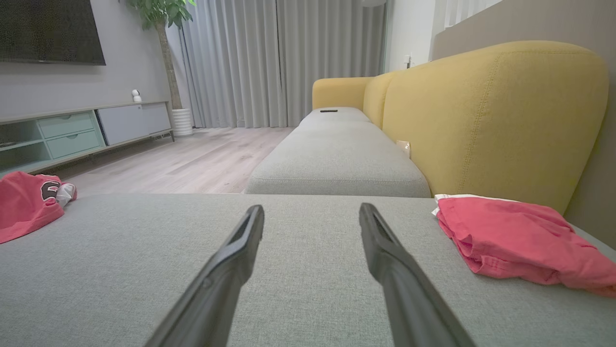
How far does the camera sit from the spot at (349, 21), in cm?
approximately 321.3 centimetres

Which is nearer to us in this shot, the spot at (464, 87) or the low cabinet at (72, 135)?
the spot at (464, 87)

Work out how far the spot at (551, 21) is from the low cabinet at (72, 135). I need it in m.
approximately 2.827 metres

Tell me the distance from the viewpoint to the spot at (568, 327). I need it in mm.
approximately 204 millimetres

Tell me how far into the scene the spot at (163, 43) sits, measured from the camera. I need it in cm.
approximately 294.8 centimetres

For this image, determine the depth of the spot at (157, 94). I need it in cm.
approximately 313.4 centimetres

